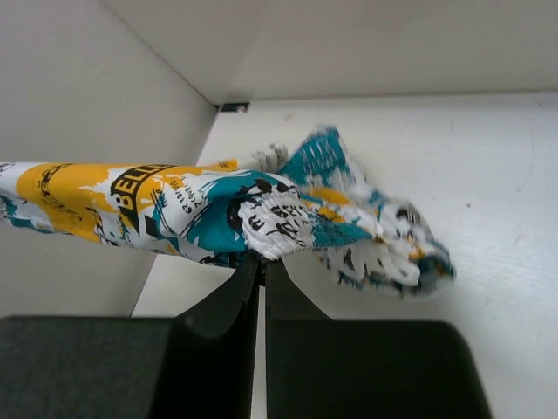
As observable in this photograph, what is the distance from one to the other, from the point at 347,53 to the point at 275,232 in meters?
0.598

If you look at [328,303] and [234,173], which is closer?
[234,173]

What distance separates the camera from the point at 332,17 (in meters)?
0.563

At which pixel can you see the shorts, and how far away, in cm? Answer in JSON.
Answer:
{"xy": [279, 223], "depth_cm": 14.2}

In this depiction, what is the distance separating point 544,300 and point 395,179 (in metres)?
0.297

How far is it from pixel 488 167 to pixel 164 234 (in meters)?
0.579

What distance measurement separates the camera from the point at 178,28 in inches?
29.47

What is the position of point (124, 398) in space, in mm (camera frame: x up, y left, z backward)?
(-16, 13, -29)

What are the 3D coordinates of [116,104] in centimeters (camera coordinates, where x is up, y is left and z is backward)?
(27.3, 40.3, -83.9)

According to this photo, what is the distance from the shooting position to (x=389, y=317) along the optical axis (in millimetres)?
565

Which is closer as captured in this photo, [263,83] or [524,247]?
[524,247]

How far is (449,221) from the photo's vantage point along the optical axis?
56.9 centimetres

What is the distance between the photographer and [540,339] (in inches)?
17.93

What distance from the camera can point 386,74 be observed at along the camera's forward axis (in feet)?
2.144

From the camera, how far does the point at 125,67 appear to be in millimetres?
837

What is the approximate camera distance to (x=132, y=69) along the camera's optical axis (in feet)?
2.799

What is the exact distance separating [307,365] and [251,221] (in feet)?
0.373
